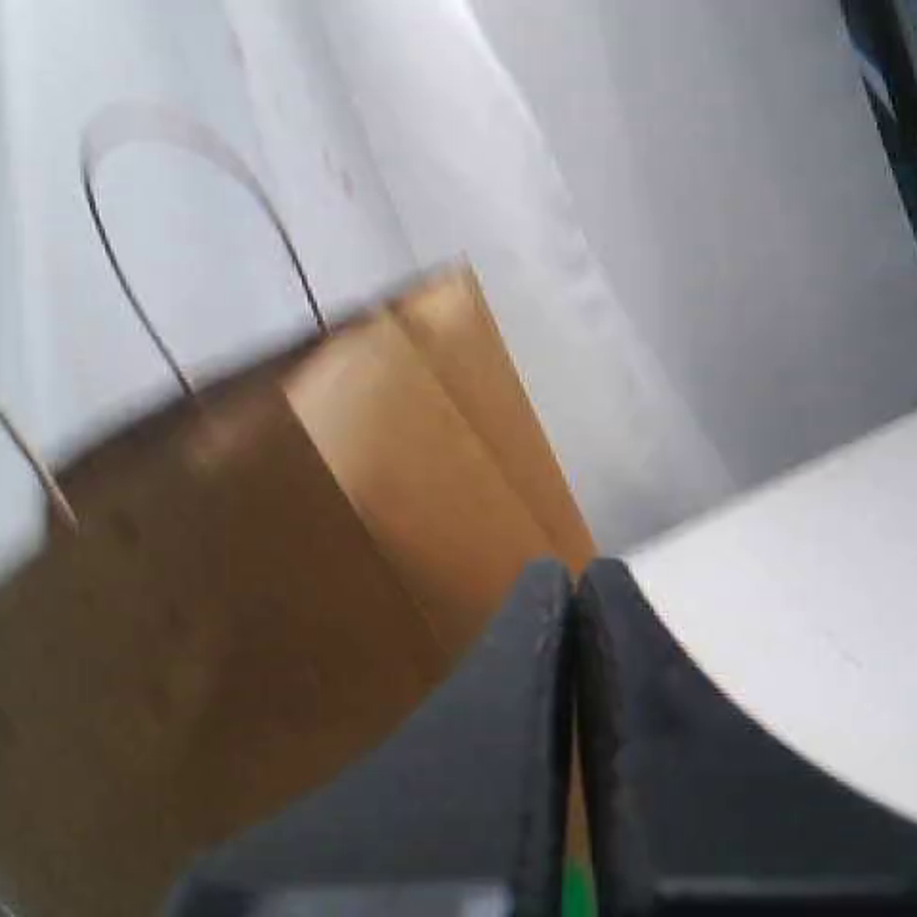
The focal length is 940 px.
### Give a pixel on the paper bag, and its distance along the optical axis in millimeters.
(239, 572), 299 mm

